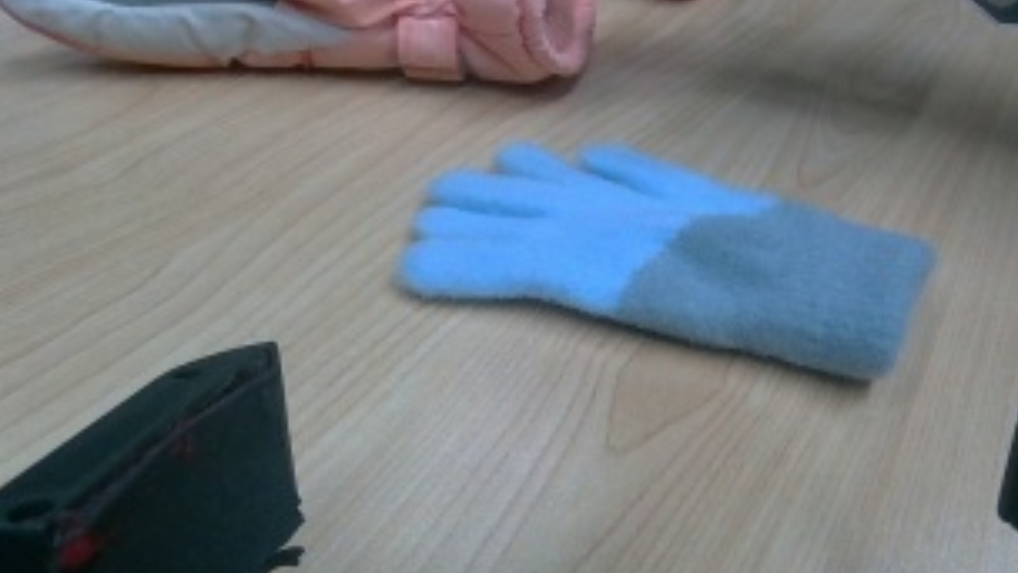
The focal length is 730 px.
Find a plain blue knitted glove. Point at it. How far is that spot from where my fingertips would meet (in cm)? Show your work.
Where the fingertips would meet: pixel (641, 397), depth ≈ 11.4 cm
Plain blue knitted glove: pixel (617, 239), depth ≈ 18.9 cm
Forward = object depth - fingertip depth = 18.9 - 11.4 = 7.5 cm
Right of the fingertips ≈ 0.0 cm
Down from the fingertips ≈ -3.6 cm
Straight-line distance = √(forward² + right² + down²) = √(7.5² + 0.0² + (-3.6)²) = 8.3 cm
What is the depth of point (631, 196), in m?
0.210
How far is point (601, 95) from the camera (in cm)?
27.8
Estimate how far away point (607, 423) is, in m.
0.160
